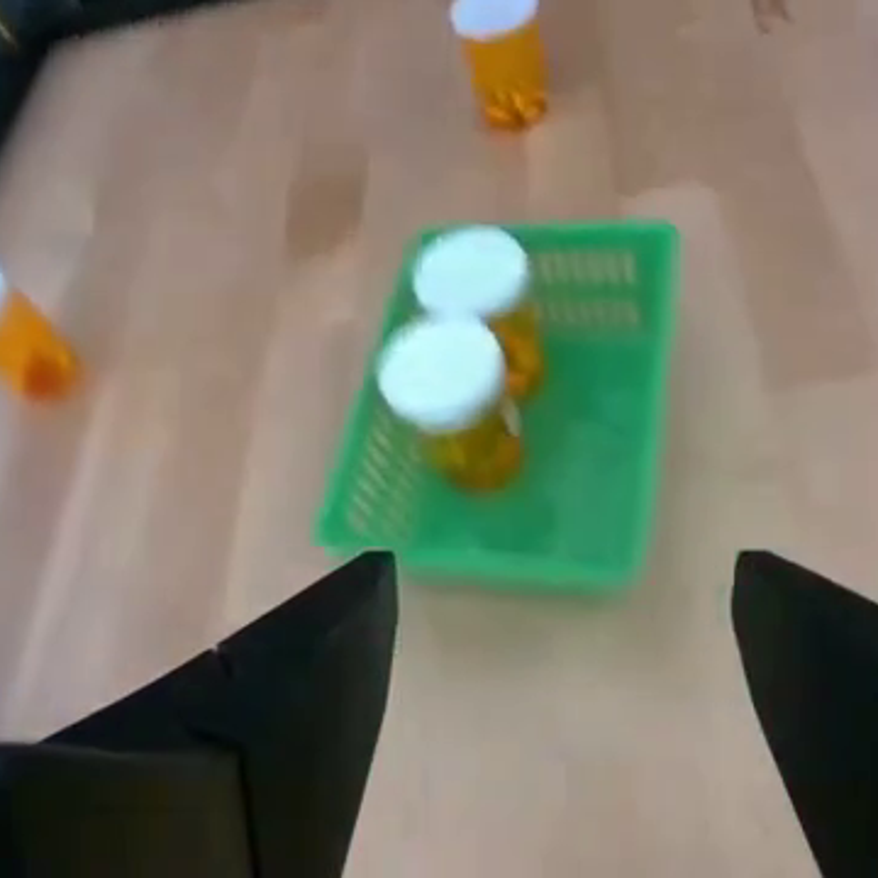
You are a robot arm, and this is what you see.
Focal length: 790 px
Not the length, the width: how wide is the white cap at (440, 364)? 1.8 in
Tell me the distance from the viewpoint to the green basket. 12.4 in
In this picture, how far from the camera is the white cap at (440, 364)? 11.3 in
